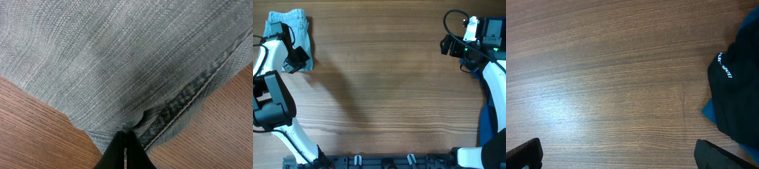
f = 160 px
Does the black garment at <750, 98> lie left or right of the jaws?
Right
Given the gripper's current pointing direction, how far ahead of the fingertips is the black garment at <750, 98>?
4.4 in
